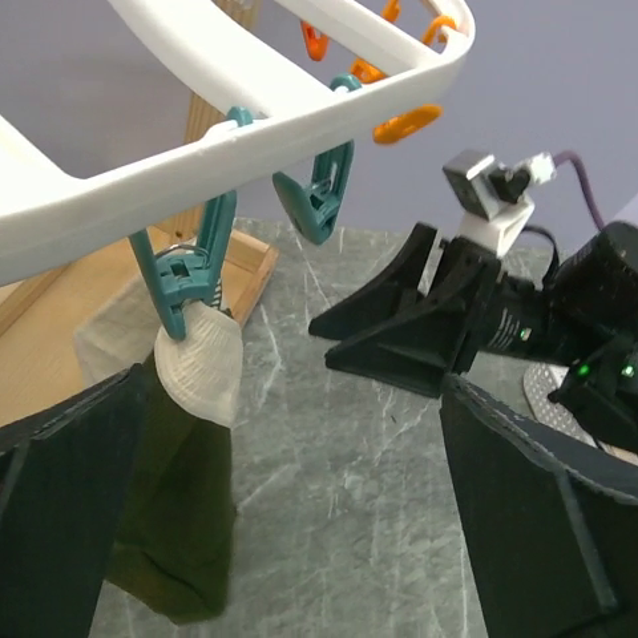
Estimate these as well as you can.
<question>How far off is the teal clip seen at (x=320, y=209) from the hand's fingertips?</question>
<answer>8.3 cm</answer>
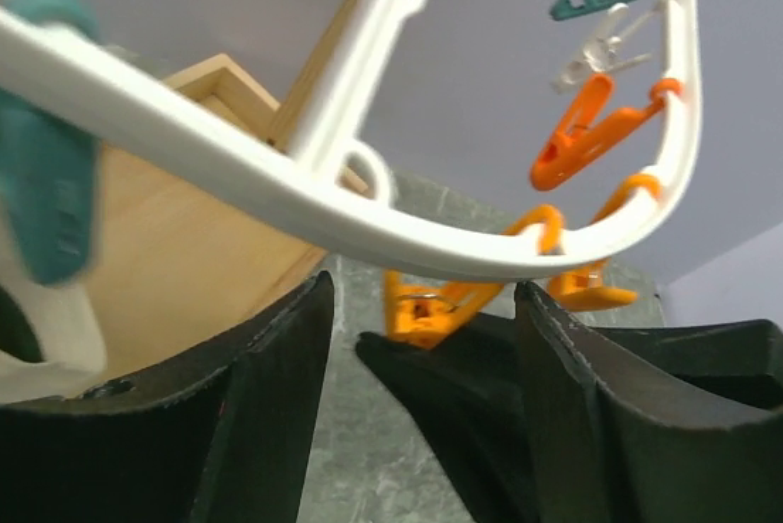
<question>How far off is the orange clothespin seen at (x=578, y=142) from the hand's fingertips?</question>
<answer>12.6 cm</answer>
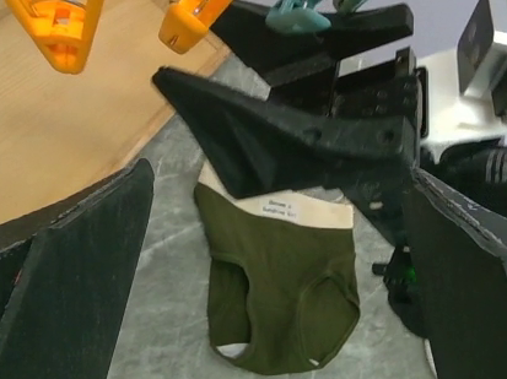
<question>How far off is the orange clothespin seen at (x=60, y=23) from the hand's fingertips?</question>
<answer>8.5 cm</answer>
